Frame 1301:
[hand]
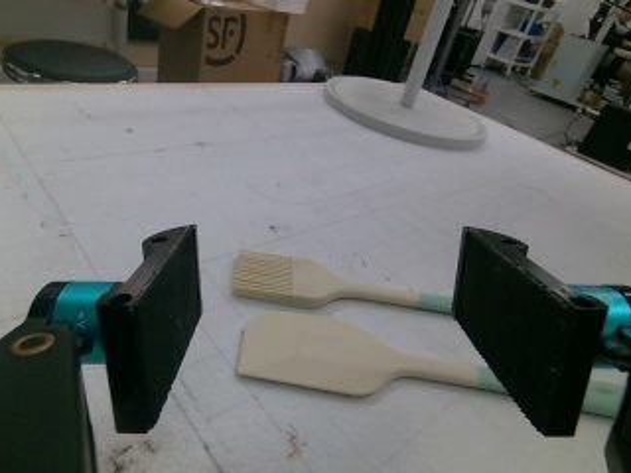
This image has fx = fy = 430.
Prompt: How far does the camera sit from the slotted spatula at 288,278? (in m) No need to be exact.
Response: ~0.21 m.

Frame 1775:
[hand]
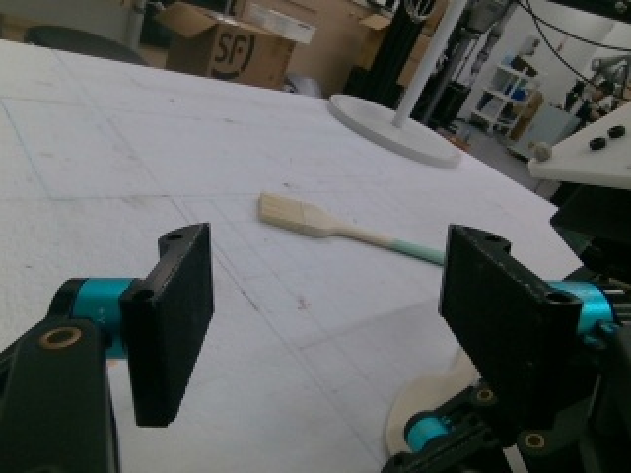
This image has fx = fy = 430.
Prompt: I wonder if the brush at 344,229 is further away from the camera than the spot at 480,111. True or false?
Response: False.

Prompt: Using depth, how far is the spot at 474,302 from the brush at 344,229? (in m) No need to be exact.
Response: ~0.20 m.

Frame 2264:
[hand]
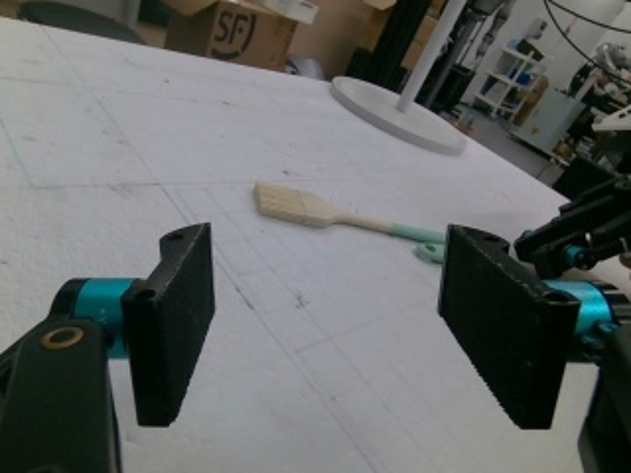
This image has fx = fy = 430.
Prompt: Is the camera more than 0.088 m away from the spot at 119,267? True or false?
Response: True.

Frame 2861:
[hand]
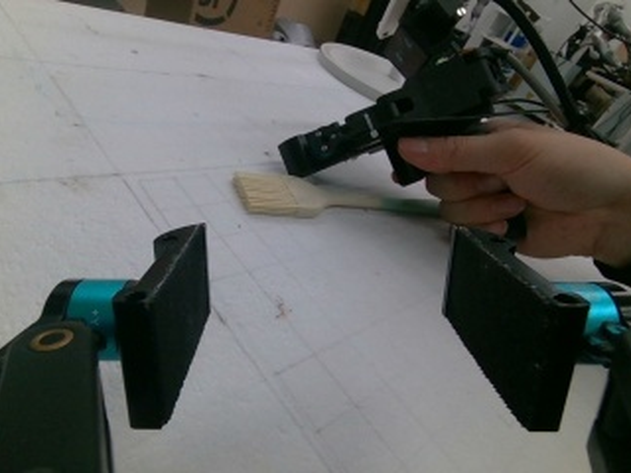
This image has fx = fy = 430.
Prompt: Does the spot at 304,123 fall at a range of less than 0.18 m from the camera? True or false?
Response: False.

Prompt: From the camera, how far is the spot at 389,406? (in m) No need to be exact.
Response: ~0.16 m.

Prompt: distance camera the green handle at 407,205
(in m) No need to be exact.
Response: ~0.31 m.

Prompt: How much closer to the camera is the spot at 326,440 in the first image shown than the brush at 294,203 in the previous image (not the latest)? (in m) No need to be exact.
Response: 0.11 m.

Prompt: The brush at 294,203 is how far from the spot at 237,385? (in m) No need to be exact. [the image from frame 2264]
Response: ~0.14 m.

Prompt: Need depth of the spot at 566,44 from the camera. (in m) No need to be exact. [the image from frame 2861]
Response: ~3.66 m.

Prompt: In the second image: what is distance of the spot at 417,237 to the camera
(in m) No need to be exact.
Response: ~0.35 m.

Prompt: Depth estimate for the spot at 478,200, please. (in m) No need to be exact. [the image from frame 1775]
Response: ~0.51 m.

